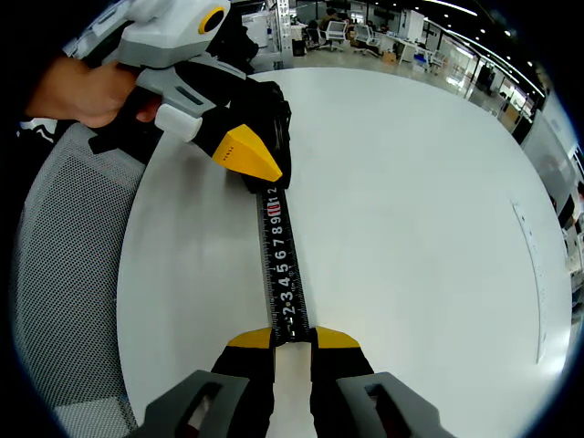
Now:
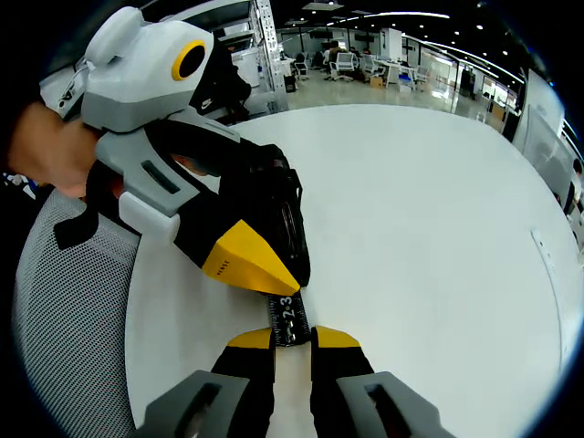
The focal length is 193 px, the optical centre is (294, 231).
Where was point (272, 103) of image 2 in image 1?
[278, 63]
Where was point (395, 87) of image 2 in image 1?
[408, 65]
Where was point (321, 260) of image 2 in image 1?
[304, 173]
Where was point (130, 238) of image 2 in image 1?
[137, 165]
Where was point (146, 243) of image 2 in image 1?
[152, 169]
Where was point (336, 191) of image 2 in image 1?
[324, 127]
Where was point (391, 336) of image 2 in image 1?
[361, 240]
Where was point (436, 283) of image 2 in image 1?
[406, 207]
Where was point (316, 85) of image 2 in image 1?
[326, 52]
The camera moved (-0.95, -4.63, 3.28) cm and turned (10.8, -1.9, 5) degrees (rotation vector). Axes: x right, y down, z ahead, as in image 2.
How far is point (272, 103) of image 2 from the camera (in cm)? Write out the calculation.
In image 1: (278, 63)
Lens distortion: too large to triangulate
Depth by eye ≈ 89.4 cm
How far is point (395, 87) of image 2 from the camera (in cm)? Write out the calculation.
In image 1: (408, 65)
Lens distortion: too large to triangulate
Depth by eye ≈ 280.8 cm
